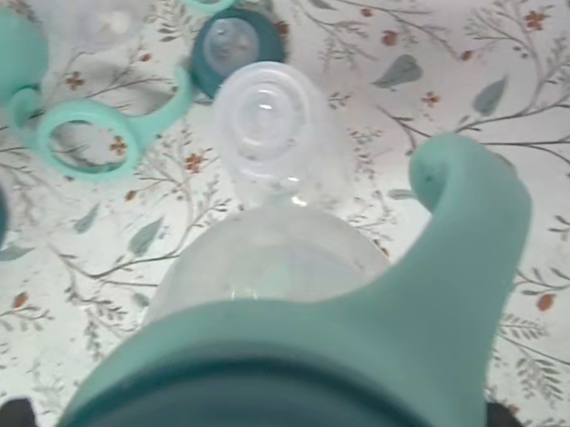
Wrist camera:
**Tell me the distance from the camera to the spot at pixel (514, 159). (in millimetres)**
391

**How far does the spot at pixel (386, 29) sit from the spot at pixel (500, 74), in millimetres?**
82

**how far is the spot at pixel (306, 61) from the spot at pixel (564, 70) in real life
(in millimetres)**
172

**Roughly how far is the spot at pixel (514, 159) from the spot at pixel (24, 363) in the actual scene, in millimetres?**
351

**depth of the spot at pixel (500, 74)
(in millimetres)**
398

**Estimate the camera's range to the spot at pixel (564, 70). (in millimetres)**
393

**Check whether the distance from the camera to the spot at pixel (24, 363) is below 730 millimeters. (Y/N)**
Y.

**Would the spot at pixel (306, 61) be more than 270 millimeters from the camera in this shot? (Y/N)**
Y.

